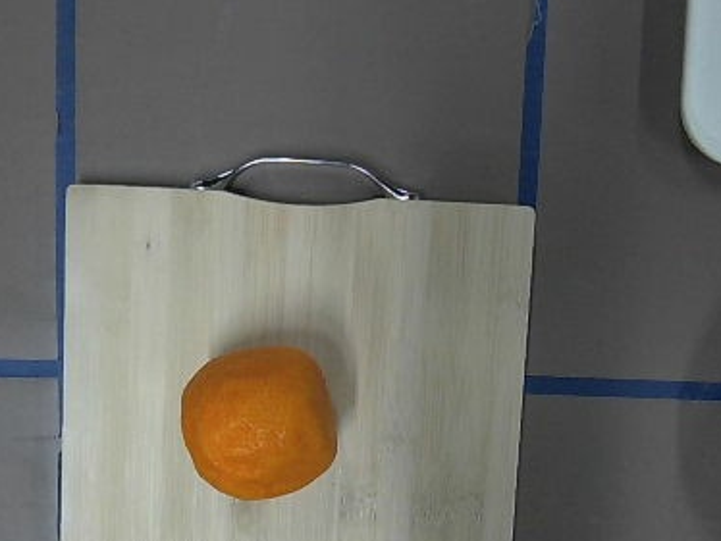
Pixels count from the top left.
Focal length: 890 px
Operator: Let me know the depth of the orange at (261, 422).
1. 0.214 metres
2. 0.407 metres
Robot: 2. 0.407 metres
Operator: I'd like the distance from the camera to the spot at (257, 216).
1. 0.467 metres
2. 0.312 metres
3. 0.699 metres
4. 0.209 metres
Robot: 1. 0.467 metres
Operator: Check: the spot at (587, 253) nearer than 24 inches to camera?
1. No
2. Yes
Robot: 2. Yes
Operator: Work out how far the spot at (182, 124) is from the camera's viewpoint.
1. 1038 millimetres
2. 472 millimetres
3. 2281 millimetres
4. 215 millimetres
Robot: 2. 472 millimetres
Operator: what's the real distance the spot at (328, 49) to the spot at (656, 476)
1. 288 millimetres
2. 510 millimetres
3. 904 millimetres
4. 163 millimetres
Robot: 1. 288 millimetres
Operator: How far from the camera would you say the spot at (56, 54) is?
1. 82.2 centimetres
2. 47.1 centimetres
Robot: 2. 47.1 centimetres
